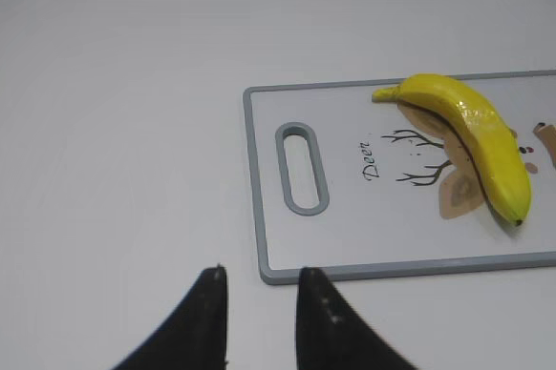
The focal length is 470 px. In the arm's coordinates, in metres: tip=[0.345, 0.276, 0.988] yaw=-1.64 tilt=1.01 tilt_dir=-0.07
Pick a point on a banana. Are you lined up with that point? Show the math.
Banana: pixel (475, 140)
Going straight down, the gripper lands: below the image
Gap right in the image ≈ 0.197 m
Gap up in the image ≈ 0.240 m
Image right, in the arm's axes = (cos(yaw), sin(yaw)) = (cos(-1.64), sin(-1.64)) = (-0.069, -0.998)
Image up, in the arm's axes = (-sin(yaw), cos(yaw)) = (0.998, -0.069)
Move = gap right × image right + gap up × image up = 0.197 × (-0.069, -0.998) + 0.240 × (0.998, -0.069) = (0.226, -0.213) m
New position = tip + move = (0.345, 0.276) + (0.226, -0.213) = (0.571, 0.063) m
Distance to move = √(0.226² + (-0.213)²) = 0.311 m
Lined up (within 0.02 m)? 0.311 ≥ 0.02, so no
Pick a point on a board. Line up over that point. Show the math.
Board: pixel (255, 204)
Going straight down, the gripper lands: below the image
Gap right in the image ≈ 0.000 m
Gap up in the image ≈ 0.186 m
Image right, in the arm's axes = (cos(yaw), sin(yaw)) = (cos(-1.64), sin(-1.64)) = (-0.069, -0.998)
Image up, in the arm's axes = (-sin(yaw), cos(yaw)) = (0.998, -0.069)
Move = gap right × image right + gap up × image up = 0.000 × (-0.069, -0.998) + 0.186 × (0.998, -0.069) = (0.186, -0.013) m
New position = tip + move = (0.345, 0.276) + (0.186, -0.013) = (0.531, 0.263) m
Distance to move = √(0.186² + (-0.013)²) = 0.186 m
Lined up before moving (within 0.02 m)? 0.186 ≥ 0.02, so no
